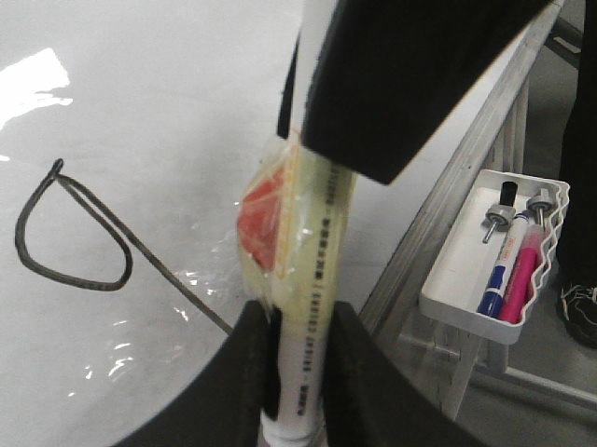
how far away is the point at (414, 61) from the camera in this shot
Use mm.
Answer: around 63 millimeters
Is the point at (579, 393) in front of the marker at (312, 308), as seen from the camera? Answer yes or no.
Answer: no
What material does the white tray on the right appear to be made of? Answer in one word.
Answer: Plastic
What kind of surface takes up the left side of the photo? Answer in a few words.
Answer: A shiny whiteboard-like surface
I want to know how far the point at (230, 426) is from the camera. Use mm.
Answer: around 64 millimeters
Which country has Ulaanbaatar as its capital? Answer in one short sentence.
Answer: Ulaanbaatar is the capital of Mongolia.
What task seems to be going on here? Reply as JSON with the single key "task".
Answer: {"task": "holding a pen-like object over a glossy surface"}
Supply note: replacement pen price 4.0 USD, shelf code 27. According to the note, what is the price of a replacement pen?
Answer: A replacement pen costs 4.0 USD.
